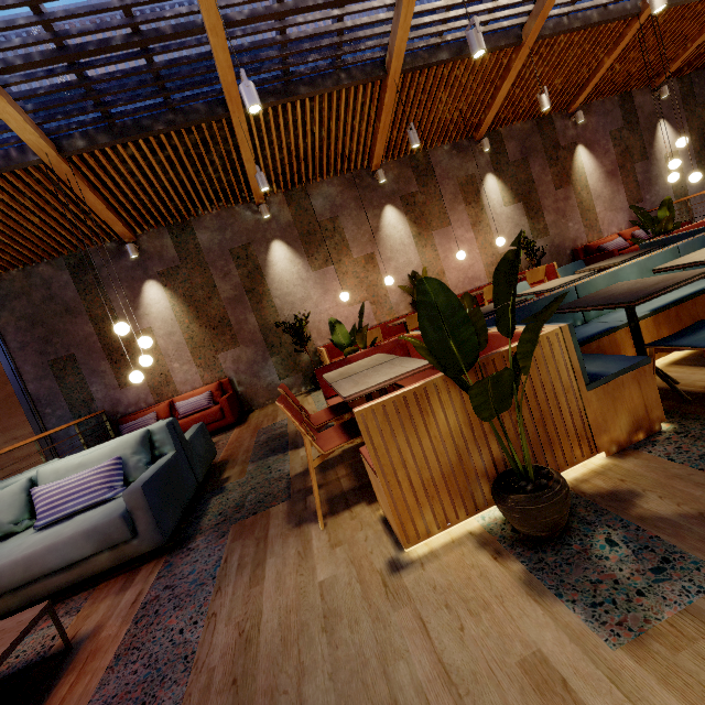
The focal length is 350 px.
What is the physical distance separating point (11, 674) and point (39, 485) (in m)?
1.58

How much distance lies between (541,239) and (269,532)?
924cm

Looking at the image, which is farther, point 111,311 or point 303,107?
point 111,311

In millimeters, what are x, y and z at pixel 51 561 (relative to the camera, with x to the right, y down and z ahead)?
(-2105, 1458, 2463)

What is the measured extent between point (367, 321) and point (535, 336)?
6793mm

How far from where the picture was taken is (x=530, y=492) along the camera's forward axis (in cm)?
152

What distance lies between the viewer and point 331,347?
782 centimetres

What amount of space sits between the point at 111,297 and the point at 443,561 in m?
7.79

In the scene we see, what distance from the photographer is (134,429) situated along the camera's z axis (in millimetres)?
6562

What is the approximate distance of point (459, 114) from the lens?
7.61 m

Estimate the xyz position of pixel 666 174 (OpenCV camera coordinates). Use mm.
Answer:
(8462, -4787, 9484)

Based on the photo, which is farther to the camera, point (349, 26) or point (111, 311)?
point (111, 311)

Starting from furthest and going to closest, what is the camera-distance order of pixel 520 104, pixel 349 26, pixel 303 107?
pixel 520 104 > pixel 303 107 > pixel 349 26

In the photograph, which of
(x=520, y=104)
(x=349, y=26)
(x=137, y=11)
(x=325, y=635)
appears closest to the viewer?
(x=325, y=635)

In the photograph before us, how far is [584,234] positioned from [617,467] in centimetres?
925

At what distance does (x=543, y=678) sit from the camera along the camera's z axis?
1.08 m

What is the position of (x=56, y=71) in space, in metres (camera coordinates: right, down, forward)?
(-3.58, -3.41, 4.27)

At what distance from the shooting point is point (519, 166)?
8.64m

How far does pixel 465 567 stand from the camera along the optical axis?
159cm

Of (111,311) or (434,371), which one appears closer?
(434,371)

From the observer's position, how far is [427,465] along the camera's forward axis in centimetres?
179

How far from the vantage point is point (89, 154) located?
5434 mm

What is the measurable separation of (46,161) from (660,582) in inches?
293
